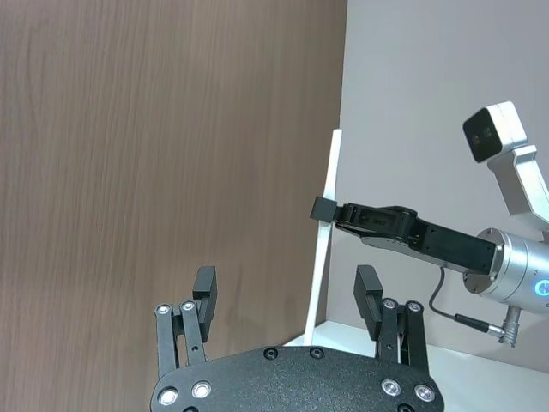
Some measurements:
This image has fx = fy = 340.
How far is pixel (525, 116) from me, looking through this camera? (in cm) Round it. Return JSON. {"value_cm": 63}
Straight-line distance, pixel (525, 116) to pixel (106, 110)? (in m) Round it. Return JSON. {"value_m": 0.71}
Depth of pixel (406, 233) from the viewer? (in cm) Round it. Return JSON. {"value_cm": 25}
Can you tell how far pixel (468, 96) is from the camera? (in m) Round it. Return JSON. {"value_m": 0.68}
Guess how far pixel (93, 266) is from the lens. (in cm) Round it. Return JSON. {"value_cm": 32}
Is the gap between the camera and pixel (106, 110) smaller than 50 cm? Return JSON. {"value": true}
